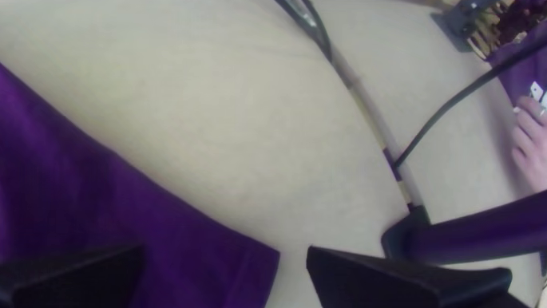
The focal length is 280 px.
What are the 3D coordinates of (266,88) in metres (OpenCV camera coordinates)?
(-0.004, -0.047, 0.194)

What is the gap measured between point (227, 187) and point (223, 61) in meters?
0.10

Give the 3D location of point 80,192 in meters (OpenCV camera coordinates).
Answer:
(-0.106, 0.019, 0.124)

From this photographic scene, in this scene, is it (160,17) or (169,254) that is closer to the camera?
(169,254)

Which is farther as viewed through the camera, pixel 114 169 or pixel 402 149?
pixel 402 149

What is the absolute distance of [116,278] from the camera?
0.234 feet

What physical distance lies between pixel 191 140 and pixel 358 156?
0.12 meters

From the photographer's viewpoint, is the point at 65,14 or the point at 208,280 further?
the point at 65,14

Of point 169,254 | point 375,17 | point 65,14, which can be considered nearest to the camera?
point 169,254

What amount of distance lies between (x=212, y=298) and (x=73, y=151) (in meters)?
0.12

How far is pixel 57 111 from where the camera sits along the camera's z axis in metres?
0.14

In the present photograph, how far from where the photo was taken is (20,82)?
0.14 meters

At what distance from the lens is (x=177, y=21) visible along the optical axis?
200 millimetres

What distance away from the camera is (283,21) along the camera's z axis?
0.23 m

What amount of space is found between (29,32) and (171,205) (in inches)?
8.90

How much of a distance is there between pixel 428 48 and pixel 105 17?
0.36 metres

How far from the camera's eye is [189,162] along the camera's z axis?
16.0 cm

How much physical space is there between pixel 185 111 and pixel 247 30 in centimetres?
9.3

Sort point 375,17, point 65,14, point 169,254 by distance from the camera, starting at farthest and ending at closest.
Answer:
point 375,17 → point 65,14 → point 169,254

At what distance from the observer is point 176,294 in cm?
12.7

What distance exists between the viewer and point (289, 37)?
22.1cm

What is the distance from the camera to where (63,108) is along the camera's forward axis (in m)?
0.15

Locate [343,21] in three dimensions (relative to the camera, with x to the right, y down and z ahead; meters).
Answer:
(0.076, -0.135, 0.255)
